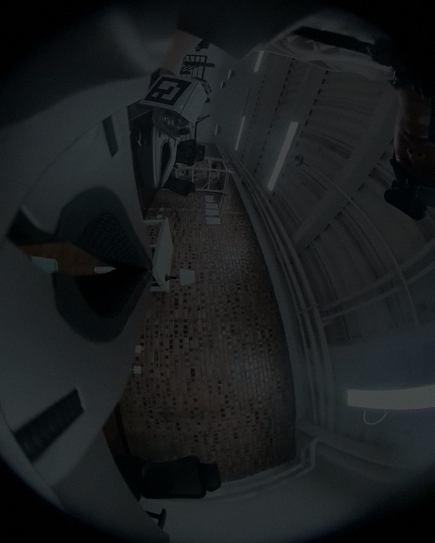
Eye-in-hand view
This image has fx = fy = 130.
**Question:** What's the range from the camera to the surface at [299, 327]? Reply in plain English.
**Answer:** Roughly 5.4 feet from the viewpoint.

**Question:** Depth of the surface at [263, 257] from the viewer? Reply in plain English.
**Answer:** Roughly 7.1 feet.

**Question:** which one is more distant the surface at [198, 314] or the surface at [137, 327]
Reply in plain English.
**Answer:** I think the surface at [198, 314].

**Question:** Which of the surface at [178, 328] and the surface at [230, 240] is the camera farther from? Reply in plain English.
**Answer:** My answer is the surface at [230, 240].

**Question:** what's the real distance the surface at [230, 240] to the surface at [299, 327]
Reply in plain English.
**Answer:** It comes to 6.0 feet.

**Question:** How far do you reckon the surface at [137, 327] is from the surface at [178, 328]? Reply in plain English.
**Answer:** I'd say 5.1 feet.

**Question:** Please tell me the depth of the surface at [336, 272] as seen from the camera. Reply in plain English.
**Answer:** 4.3 feet or so.

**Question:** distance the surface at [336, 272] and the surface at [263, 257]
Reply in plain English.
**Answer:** It's about 3.9 feet.

